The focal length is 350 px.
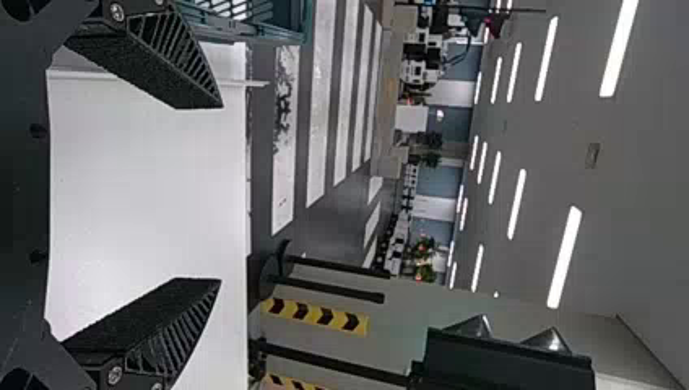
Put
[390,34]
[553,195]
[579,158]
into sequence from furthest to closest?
[390,34] > [553,195] > [579,158]

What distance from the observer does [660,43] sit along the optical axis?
2.737m

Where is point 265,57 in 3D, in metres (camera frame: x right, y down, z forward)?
(-0.487, -0.838, 2.167)

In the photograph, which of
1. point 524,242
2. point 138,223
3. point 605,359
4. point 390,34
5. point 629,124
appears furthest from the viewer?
point 390,34

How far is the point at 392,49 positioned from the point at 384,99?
1.004m

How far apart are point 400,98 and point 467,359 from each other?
26.221 feet

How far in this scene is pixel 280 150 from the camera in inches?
101.90

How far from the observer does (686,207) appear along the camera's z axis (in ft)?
7.328

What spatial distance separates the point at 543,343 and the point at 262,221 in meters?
1.794

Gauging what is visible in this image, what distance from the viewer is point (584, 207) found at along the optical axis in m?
3.591

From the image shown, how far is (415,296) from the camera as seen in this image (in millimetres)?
2880

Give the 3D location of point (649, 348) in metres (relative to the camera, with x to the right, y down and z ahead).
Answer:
(2.070, 1.058, 2.377)

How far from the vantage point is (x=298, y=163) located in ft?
9.726

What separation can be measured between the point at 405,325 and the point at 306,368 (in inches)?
32.81

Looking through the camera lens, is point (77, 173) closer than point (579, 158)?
Yes

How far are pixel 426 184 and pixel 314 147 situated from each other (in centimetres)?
1082.2

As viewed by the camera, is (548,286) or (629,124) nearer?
(629,124)

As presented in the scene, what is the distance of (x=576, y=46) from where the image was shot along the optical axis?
4451mm

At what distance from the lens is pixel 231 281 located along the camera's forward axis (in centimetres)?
62.6

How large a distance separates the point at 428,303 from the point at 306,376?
43.05 inches

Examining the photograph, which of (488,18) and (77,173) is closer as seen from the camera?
(77,173)

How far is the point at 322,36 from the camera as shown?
3.126 m

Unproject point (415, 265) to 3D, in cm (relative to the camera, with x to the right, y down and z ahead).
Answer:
(209.6, 215.6, 1049.1)
